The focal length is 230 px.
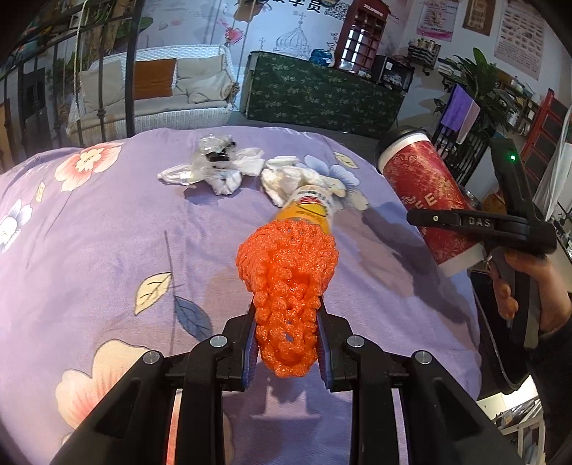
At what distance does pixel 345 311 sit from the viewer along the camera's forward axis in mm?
208

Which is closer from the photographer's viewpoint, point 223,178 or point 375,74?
point 223,178

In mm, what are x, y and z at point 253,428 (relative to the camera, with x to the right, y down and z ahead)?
(-24, 137, 113)

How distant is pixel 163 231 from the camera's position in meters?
0.237

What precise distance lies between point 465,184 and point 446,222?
2569 millimetres

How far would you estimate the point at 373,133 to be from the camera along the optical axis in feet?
8.762

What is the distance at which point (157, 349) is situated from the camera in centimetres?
13.8

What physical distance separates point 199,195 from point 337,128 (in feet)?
8.528

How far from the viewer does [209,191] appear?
0.305m

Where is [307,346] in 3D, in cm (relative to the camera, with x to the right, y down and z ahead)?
(0.9, 5.0, 9.0)

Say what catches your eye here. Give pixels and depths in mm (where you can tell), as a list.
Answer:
- orange foam fruit net [288, 275]
- purple floral tablecloth [86, 253]
- juice bottle [310, 207]: 232 mm

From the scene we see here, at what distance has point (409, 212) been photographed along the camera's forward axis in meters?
0.235

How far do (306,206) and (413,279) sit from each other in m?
0.171

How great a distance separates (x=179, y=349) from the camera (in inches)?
5.73

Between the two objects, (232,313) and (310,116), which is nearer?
(232,313)

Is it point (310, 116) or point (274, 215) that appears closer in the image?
point (274, 215)

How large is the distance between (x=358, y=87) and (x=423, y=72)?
3.434 ft

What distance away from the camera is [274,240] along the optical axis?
0.404ft
